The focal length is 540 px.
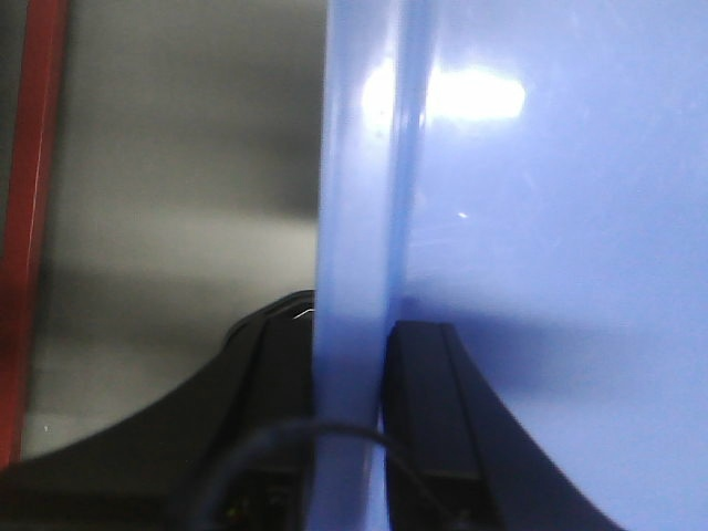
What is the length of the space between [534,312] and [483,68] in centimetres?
6.2

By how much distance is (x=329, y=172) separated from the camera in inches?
3.70

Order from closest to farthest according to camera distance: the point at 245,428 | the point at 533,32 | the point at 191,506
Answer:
the point at 191,506
the point at 245,428
the point at 533,32

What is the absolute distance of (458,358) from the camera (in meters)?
0.097

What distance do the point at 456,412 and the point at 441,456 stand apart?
0.036 feet

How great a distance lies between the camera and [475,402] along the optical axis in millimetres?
84

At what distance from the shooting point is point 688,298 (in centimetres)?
14.3

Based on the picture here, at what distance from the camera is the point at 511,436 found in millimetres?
76

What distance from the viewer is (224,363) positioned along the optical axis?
91 mm

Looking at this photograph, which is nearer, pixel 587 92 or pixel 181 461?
pixel 181 461

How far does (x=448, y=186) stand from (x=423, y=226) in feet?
0.038

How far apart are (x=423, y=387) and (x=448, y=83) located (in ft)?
0.240

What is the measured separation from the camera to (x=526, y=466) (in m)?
0.069

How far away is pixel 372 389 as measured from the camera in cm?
10.3

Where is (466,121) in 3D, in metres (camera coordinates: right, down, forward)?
(0.030, -0.028, 0.130)

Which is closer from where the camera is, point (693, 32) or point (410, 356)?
point (410, 356)

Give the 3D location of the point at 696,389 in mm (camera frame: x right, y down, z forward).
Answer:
(96, 40, 148)

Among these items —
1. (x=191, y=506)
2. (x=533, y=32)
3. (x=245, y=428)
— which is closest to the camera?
(x=191, y=506)

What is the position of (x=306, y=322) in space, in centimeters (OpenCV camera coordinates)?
(-0.7, 1.6, 10.7)

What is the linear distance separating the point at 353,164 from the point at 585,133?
69 mm

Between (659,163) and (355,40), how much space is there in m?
0.090

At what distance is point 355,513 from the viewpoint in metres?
0.106
